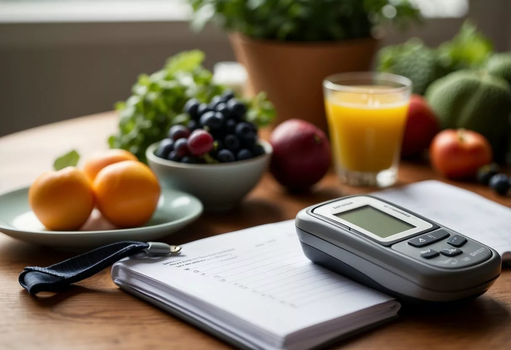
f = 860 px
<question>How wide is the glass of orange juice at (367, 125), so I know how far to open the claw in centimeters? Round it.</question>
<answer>Approximately 7cm.</answer>
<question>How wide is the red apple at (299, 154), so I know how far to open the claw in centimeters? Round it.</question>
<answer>Approximately 6cm.</answer>
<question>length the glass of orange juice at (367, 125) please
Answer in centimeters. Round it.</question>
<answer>Approximately 11cm.</answer>
